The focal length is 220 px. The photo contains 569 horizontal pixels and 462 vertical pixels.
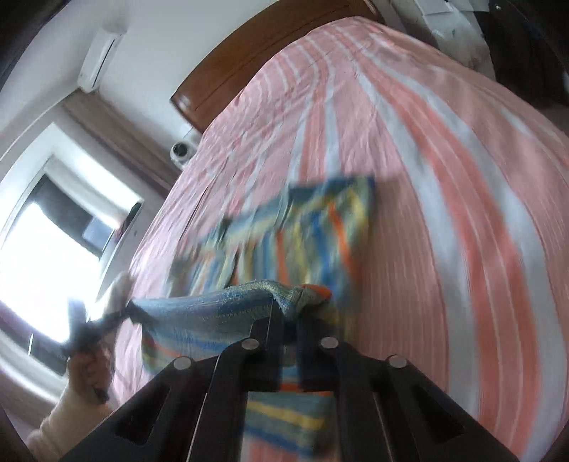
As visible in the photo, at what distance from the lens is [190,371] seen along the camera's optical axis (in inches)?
2.29

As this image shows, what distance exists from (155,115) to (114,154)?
61.8cm

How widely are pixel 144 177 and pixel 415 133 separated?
2500 mm

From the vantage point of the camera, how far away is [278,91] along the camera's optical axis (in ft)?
3.097

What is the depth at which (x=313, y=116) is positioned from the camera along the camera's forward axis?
0.462 m

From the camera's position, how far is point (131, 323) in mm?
500

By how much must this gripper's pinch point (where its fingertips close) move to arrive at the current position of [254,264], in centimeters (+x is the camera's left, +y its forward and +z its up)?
(4.5, 15.4, 0.9)

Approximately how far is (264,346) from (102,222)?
3141mm

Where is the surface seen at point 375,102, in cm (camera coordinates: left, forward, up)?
(-15.5, 30.6, 25.1)

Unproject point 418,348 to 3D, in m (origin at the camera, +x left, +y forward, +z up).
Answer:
(-0.094, 0.123, -0.075)

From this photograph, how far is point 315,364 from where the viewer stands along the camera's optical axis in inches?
2.74

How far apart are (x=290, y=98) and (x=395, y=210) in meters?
0.760

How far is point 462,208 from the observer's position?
0.145 meters

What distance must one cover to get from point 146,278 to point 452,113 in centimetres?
81.5

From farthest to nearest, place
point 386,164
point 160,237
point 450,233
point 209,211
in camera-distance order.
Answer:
point 160,237 > point 209,211 > point 386,164 > point 450,233

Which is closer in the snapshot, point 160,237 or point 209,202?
point 209,202

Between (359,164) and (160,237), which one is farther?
(160,237)

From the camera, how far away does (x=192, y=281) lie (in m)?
0.372

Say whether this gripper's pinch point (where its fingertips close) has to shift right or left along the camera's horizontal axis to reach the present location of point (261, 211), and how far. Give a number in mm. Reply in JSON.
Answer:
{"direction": "left", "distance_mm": 42}

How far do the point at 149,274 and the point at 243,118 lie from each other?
95.3cm

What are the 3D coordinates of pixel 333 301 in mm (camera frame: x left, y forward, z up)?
(-39, 180, -50)

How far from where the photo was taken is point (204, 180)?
2.397ft

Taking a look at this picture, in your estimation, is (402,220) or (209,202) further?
(209,202)

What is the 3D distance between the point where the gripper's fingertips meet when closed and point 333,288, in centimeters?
7.0

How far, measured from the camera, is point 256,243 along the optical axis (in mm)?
306

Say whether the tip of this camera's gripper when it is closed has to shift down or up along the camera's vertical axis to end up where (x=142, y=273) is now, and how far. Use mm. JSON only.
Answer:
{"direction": "down", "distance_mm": 69}

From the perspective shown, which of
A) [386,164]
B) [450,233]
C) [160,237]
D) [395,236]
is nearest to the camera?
[450,233]
